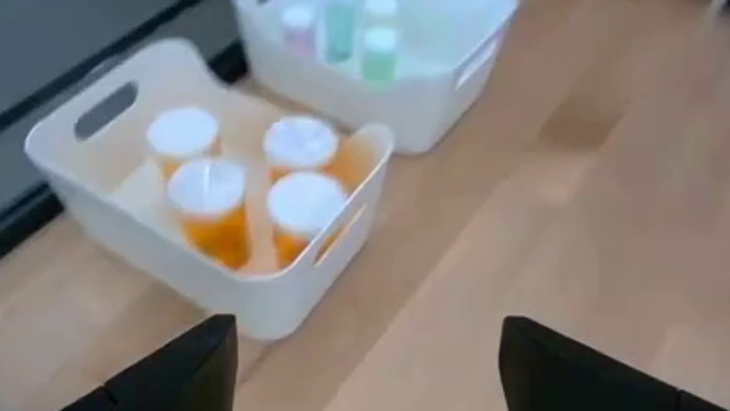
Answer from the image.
(1) Along the camera's left-right direction, which way would the white cap at [186, 127] have to move to get farther from the small bottle at [305, 197]: right or left?
Solution: left
(2) Drawing a vertical line through the small bottle at [305, 197], how many of the white cap at [186, 127] and the small bottle at [305, 197] lie strictly to its left in the picture: none or one?
Solution: one
